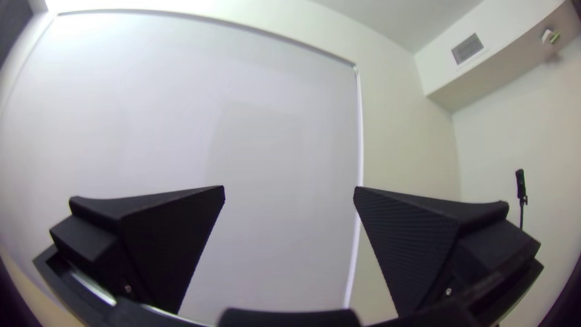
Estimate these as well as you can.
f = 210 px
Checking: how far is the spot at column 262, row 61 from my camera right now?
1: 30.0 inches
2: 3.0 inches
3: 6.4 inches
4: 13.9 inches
1: 30.0 inches
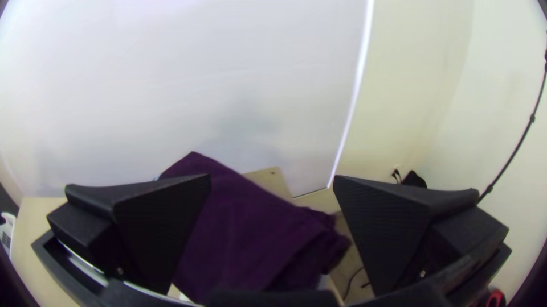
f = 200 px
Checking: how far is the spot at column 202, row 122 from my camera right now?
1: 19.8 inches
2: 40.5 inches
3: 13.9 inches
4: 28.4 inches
1: 19.8 inches
